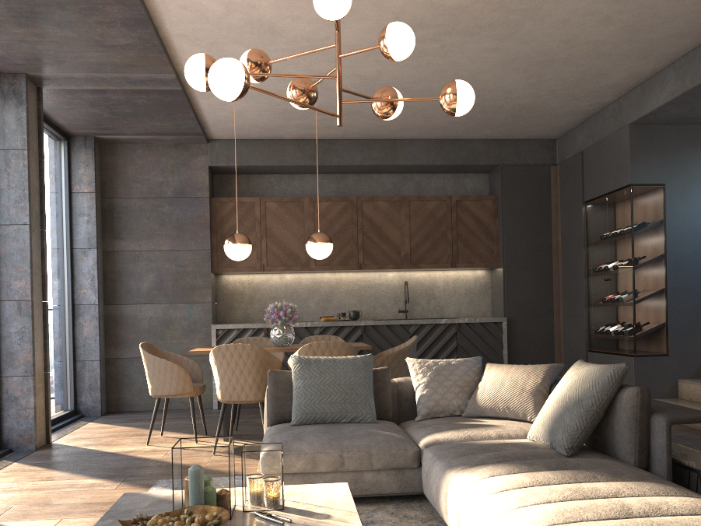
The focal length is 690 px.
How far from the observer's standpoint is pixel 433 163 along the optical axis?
8143mm

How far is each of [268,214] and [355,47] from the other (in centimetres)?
307

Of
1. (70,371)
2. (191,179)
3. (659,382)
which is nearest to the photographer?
(659,382)

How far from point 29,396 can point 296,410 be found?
8.61ft

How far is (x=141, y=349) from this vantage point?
5593mm

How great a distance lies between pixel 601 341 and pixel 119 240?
5348 mm

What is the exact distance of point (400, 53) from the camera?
359 cm

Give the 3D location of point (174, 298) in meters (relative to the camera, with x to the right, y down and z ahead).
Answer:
(-1.99, 0.40, 7.76)

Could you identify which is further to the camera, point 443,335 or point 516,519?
point 443,335

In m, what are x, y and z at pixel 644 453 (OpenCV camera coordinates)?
(1.26, 0.82, 2.89)

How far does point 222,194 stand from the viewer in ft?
27.5

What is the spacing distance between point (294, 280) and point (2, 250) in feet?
11.8

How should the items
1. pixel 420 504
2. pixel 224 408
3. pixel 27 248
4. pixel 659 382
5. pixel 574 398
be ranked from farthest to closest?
pixel 659 382
pixel 27 248
pixel 224 408
pixel 420 504
pixel 574 398

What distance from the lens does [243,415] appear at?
7065 millimetres

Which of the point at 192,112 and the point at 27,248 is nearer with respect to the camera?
the point at 27,248

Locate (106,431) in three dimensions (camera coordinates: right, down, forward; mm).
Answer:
(-2265, 1560, 6272)

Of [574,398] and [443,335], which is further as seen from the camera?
[443,335]

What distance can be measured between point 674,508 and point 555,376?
6.41ft

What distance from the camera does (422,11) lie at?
4766 mm

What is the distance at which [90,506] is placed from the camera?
3.70 metres

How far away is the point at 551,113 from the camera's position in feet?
23.7

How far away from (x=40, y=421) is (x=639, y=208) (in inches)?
223

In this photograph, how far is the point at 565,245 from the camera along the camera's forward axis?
7.99m
